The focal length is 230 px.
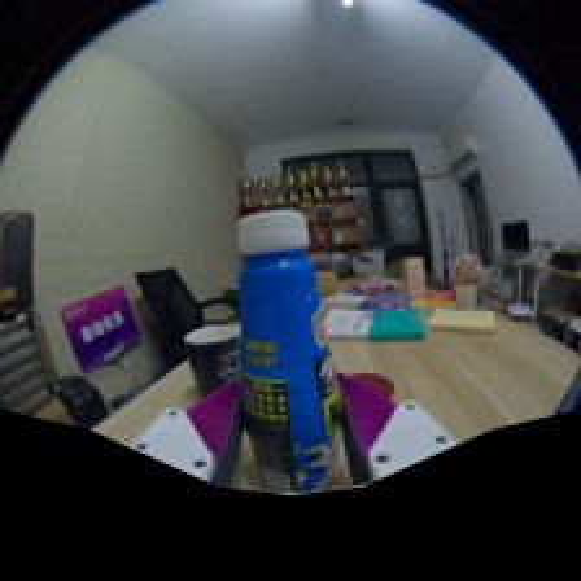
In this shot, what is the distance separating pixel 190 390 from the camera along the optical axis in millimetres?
321

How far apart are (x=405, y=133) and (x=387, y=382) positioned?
447.9 cm

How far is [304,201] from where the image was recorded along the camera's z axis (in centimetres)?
331.3

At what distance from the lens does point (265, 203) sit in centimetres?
342.3

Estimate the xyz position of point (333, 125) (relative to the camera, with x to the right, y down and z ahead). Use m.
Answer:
(0.683, -2.697, 2.971)

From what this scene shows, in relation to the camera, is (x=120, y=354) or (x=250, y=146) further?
(x=250, y=146)

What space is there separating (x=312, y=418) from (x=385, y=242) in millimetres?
3776

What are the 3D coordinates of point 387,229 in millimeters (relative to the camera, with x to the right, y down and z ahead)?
(1587, -989, 3434)

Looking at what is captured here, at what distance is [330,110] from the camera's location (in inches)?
98.98

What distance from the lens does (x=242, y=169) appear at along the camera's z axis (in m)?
3.599

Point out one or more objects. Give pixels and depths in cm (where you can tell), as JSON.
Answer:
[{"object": "dark cup", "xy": [213, 356], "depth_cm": 26.3}, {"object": "wooden table", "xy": [481, 372]}, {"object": "blue-and-white bottle", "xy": [281, 351], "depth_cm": 10.1}, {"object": "purple sign", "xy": [102, 328], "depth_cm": 106.5}]

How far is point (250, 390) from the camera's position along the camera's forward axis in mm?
107

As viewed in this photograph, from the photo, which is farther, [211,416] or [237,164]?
[237,164]

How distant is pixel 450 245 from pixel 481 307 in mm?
3536

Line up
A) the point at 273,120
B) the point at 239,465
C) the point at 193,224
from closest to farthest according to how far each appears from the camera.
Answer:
the point at 239,465
the point at 193,224
the point at 273,120

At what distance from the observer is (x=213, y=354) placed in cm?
26.3

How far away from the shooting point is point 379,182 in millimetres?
3333

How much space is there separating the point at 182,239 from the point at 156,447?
2.359m
